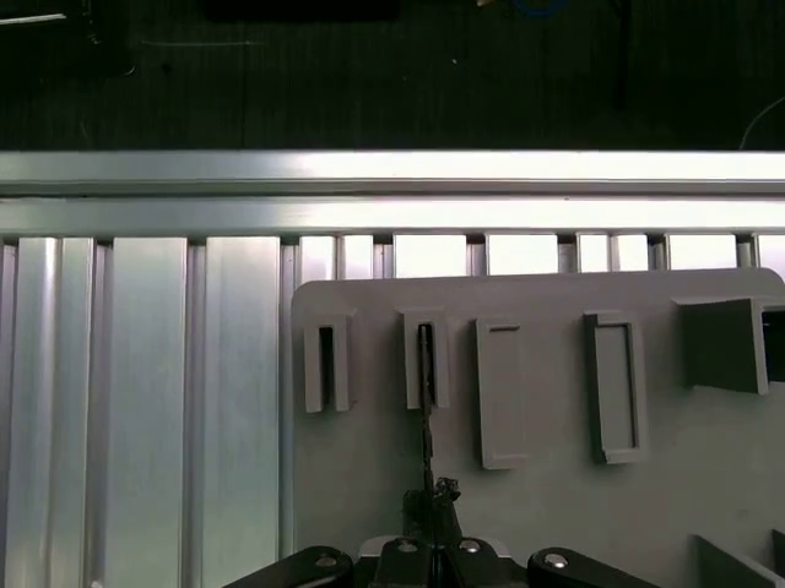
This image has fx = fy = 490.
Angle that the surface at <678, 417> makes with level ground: 1 degree
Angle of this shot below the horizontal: 86 degrees
